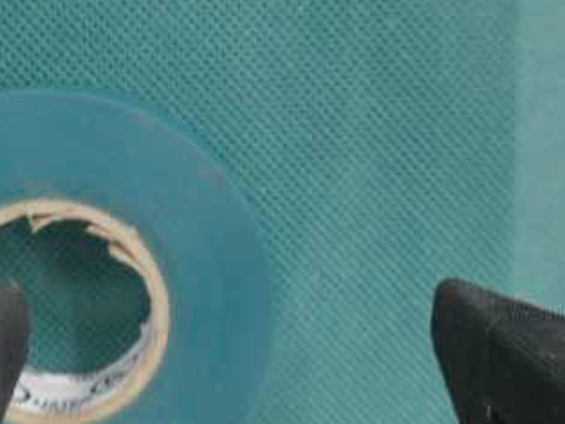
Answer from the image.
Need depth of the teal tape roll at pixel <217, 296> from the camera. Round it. 18 centimetres.
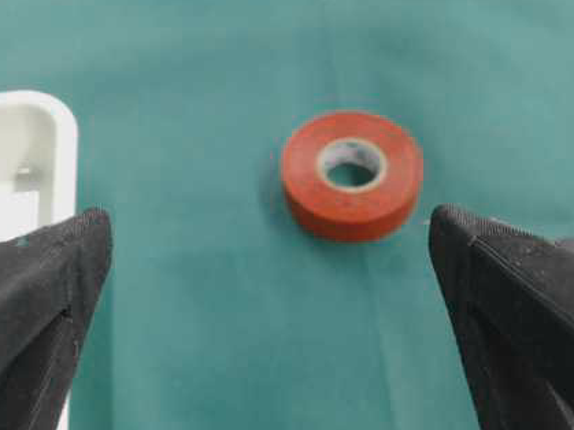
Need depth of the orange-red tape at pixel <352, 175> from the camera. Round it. 48 centimetres.
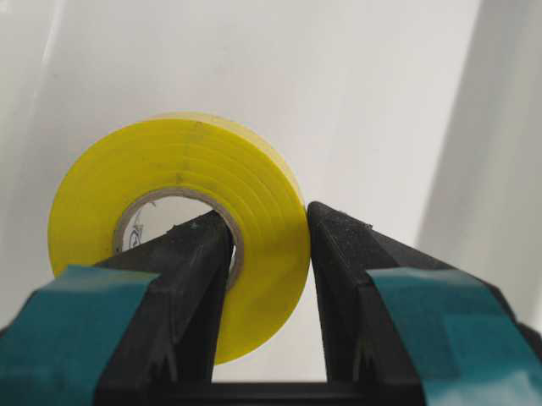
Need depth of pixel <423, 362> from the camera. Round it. 7 centimetres.
